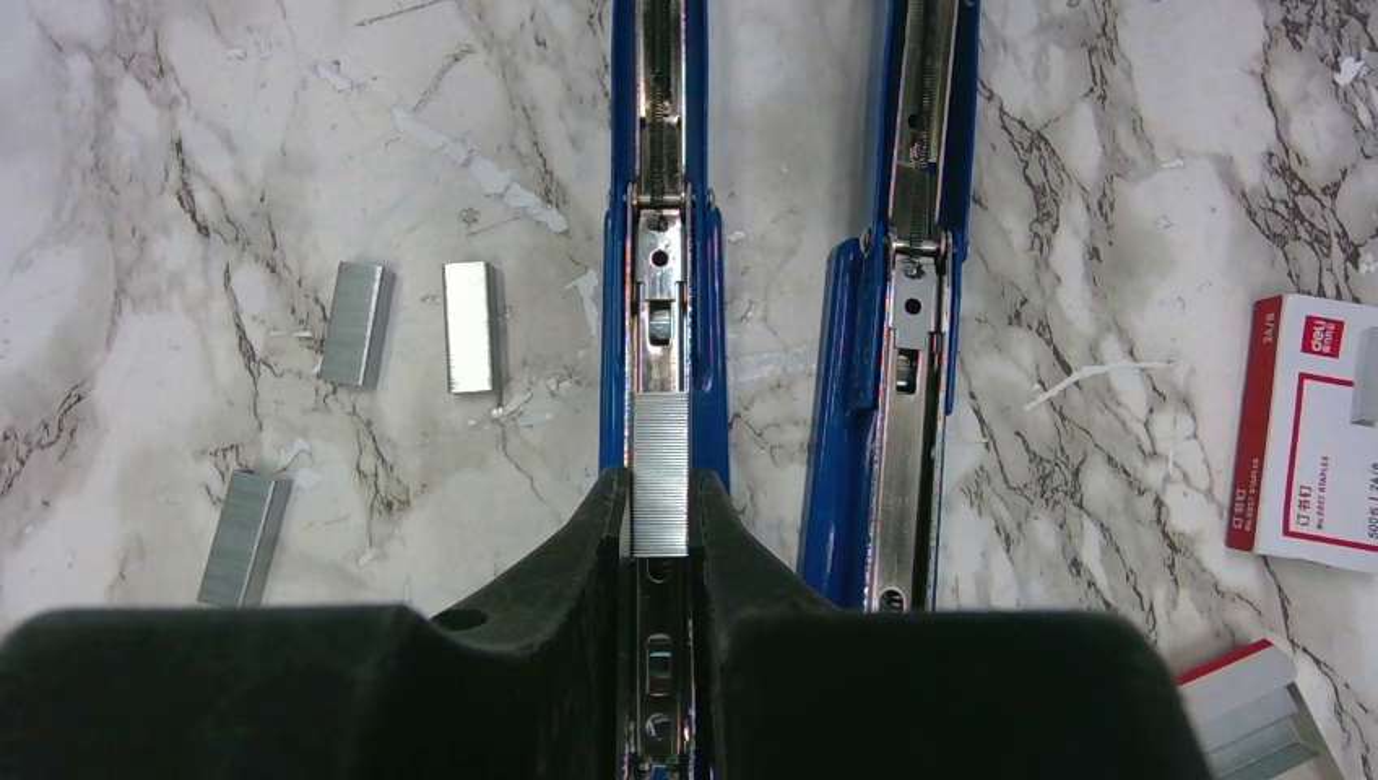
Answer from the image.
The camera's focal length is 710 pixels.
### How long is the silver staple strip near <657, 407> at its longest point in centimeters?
3.4 cm

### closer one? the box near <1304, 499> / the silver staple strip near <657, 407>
the silver staple strip

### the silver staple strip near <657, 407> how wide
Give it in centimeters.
1.1 cm

